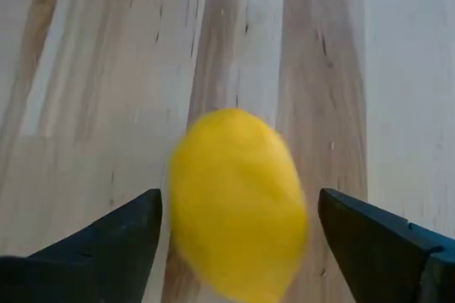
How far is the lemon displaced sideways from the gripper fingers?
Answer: left: 0.4 centimeters
